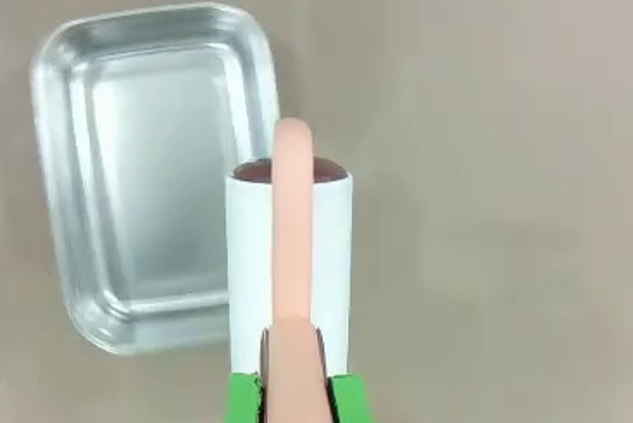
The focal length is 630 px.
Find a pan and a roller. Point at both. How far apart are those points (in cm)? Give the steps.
Pan: at (156, 163), depth ~ 37.9 cm
Roller: at (290, 258), depth ~ 16.2 cm
Offset in the image plane ~ 11.0 cm
Depth offset = 37.9 - 16.2 = 21.7 cm
Total distance = sqrt(offset in the image plane**2 + depth offset**2) = sqrt(11.0**2 + 21.7**2) = 24.3 cm
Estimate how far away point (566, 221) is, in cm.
43.1
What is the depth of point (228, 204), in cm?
19.8
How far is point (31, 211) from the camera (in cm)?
37.0
